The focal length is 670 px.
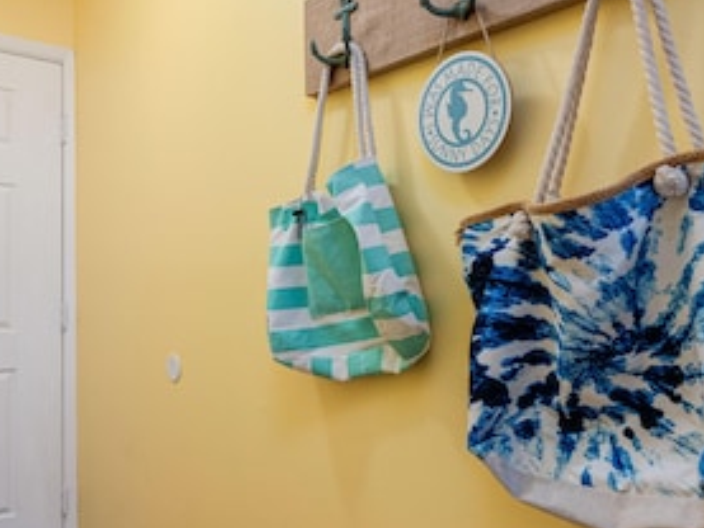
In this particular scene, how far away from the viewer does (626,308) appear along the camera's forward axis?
828mm

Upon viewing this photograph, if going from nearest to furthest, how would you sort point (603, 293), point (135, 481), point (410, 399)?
1. point (603, 293)
2. point (410, 399)
3. point (135, 481)

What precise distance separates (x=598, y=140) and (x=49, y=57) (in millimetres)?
2216

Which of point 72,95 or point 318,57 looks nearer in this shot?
point 318,57

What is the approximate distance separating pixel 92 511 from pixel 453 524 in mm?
1727

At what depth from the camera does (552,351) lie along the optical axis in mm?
920

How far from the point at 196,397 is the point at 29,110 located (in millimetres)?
1383

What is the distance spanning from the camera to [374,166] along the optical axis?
3.92 ft

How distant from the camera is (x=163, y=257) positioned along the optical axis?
1.95 metres

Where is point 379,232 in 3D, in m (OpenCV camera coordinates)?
(0.04, -0.05, 1.16)

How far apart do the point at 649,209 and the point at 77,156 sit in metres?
2.23

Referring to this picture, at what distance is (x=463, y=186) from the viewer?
1138 mm

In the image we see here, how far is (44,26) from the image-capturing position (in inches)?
97.2

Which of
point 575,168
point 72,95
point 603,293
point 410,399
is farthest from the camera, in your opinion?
point 72,95

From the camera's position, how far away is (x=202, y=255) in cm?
177

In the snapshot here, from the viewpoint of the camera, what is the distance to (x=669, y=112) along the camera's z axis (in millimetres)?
910

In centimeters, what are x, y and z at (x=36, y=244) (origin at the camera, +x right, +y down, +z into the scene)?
(-120, -7, 242)

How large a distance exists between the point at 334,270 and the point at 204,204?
0.65 metres

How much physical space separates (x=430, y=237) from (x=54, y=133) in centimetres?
187

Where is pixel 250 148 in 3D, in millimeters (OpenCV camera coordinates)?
(-254, -280, 1605)

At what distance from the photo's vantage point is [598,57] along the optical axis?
98cm

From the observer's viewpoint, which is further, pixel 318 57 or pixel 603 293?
pixel 318 57
